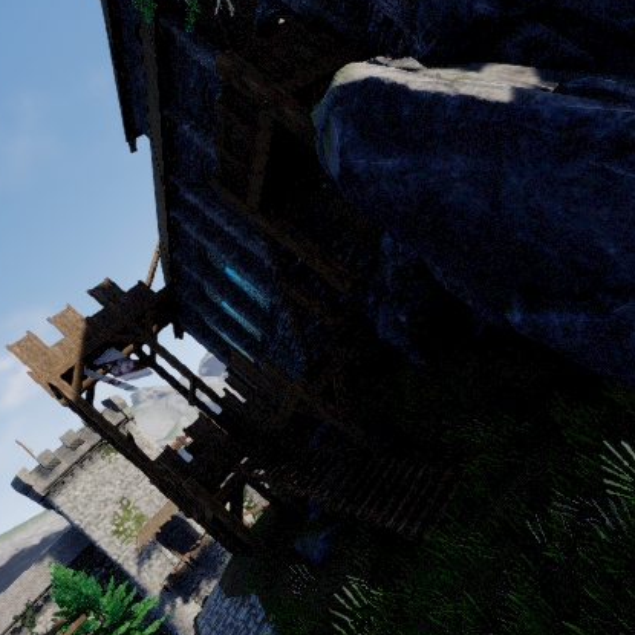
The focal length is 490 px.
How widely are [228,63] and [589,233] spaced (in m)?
6.90

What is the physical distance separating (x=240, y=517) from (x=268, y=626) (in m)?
3.78

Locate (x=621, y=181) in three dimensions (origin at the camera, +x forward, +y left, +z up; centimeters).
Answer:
(376, -251, 113)

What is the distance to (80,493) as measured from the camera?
2020 inches

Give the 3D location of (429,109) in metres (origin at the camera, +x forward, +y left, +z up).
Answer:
(4.57, -1.09, 2.02)

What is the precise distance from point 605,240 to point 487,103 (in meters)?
1.68

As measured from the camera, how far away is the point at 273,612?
14.5m

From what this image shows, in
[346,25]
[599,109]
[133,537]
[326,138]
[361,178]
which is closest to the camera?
[599,109]

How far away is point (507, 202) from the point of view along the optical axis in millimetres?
4597

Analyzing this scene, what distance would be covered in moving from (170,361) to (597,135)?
2217cm

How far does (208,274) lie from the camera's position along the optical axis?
22.6m

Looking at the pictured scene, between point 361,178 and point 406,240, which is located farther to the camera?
point 406,240

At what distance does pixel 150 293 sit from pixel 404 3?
69.3 ft

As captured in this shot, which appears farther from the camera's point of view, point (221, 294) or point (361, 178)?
point (221, 294)

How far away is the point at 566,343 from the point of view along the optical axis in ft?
18.9

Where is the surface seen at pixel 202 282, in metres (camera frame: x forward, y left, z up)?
(22.68, 5.05, 1.64)

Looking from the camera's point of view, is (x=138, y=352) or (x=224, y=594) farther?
(x=138, y=352)

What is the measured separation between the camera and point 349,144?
17.5 ft

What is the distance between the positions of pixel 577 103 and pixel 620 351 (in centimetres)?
286

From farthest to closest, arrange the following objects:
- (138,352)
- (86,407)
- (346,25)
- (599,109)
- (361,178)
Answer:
(138,352) → (86,407) → (346,25) → (361,178) → (599,109)

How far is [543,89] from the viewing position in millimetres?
4515

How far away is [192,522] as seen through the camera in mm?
51724

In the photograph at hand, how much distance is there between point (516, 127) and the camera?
13.5 feet
